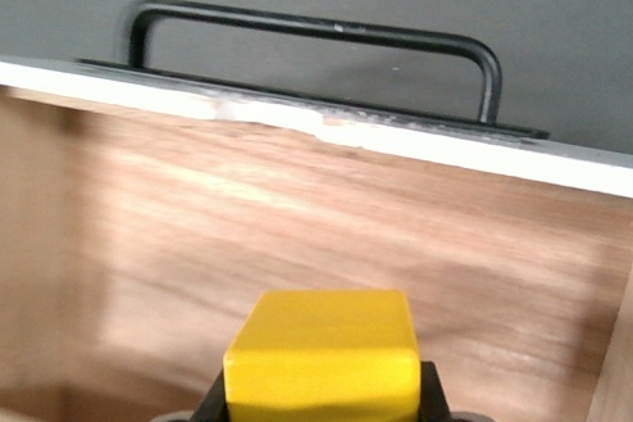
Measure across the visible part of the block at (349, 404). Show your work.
True size ≈ 4.9 cm
Edge pixels: (227, 404), (419, 404)
Size in the image = 419 − 227 = 192 px
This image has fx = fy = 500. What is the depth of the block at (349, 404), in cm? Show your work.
Distance from the camera = focal length × true size / size in the image = 500 × 4.9 / 192 = 12.8 cm
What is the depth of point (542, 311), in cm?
23.2
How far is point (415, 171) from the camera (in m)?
0.229
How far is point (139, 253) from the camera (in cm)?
26.9
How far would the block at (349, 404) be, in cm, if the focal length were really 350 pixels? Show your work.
Distance from the camera = focal length × true size / size in the image = 350 × 4.9 / 192 = 8.9 cm
